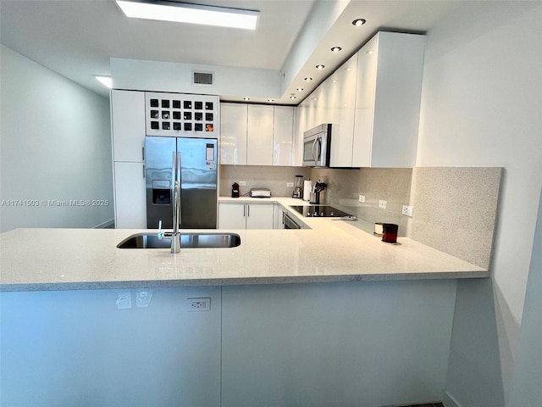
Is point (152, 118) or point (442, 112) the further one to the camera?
point (152, 118)

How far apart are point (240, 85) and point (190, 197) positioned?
162 cm

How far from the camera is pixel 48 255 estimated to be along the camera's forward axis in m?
1.36

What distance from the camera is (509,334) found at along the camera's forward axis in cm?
123

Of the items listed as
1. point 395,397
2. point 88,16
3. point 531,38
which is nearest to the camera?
point 531,38

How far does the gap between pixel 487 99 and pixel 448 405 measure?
1.69 meters

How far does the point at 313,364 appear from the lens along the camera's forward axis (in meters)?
1.43

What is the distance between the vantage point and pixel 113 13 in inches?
92.0

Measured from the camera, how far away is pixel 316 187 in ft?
11.9

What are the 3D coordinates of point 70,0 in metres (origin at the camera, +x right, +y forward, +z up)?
(-1.60, 2.16, 1.62)

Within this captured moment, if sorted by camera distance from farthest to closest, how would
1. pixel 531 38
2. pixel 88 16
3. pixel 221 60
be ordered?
pixel 221 60 > pixel 88 16 > pixel 531 38

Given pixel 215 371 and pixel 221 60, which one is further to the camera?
pixel 221 60

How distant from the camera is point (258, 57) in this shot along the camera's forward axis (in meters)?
3.20

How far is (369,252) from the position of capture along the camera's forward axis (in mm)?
1568

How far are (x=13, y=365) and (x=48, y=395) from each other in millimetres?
211

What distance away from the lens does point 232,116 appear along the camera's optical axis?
3.92 metres

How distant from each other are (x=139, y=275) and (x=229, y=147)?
9.90 feet

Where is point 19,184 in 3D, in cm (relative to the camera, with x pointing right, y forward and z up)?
(-319, 342, 24)

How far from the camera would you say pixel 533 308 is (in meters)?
0.94

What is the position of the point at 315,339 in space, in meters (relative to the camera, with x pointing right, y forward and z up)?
(0.23, 1.42, -0.71)

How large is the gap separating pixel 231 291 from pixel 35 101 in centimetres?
417

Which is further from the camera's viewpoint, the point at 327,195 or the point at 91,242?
the point at 327,195

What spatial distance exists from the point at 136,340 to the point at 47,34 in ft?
10.6
